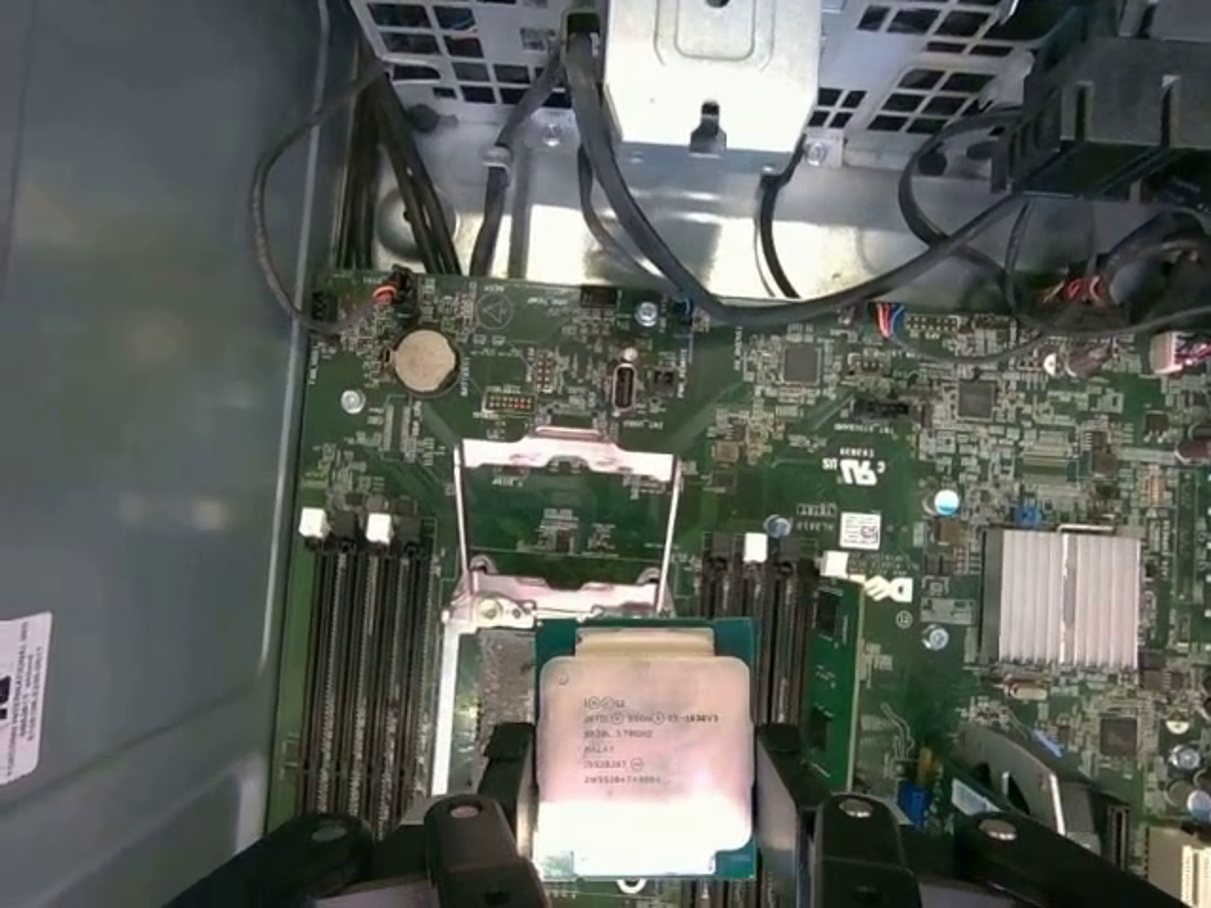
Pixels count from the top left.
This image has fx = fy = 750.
Not the length, the width: how wide is the coin battery?
2.3 centimeters
What is the distance between the coin battery at (422,356) and the finned heatsink at (1062,596), measured point to point?
21.4 centimeters
Work out how far the finned heatsink is from the camera's viewpoint.
23.0 centimeters
